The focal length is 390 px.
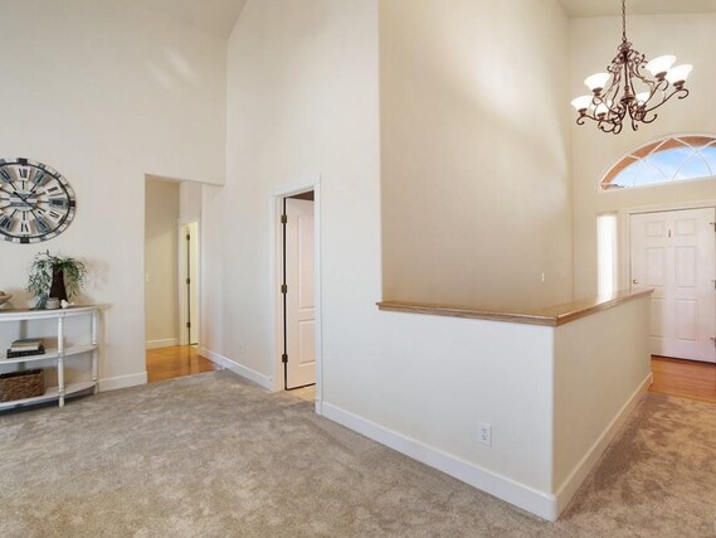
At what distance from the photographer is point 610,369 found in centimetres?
275

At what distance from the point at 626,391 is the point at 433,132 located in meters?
2.65

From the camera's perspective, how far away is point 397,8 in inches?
117

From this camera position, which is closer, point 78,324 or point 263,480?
point 263,480

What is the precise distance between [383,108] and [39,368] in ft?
12.9

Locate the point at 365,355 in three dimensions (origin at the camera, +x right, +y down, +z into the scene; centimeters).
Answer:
(6, 66, 294)

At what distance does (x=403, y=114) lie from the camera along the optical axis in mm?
3018

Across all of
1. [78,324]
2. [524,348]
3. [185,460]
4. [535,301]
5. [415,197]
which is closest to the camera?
[524,348]

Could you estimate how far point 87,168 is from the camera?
13.0 feet

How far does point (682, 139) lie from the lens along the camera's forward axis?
4896 millimetres

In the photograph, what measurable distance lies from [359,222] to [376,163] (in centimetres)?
46

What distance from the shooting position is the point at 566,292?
18.6 feet

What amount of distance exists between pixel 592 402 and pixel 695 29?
5.19 metres

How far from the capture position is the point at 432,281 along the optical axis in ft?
10.5

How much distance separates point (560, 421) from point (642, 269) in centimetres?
438

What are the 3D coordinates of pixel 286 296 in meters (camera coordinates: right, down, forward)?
(-0.74, 0.29, 4.01)

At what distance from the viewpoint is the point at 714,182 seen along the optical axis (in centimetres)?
463

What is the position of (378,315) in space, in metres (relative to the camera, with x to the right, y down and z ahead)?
(0.15, 0.34, 2.82)

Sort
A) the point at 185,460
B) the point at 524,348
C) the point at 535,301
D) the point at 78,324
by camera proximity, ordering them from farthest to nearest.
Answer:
the point at 535,301
the point at 78,324
the point at 185,460
the point at 524,348

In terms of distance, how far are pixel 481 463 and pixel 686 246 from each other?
461 centimetres

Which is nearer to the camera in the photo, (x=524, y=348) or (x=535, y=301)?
(x=524, y=348)

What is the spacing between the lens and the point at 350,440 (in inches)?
111

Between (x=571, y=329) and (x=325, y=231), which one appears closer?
(x=571, y=329)
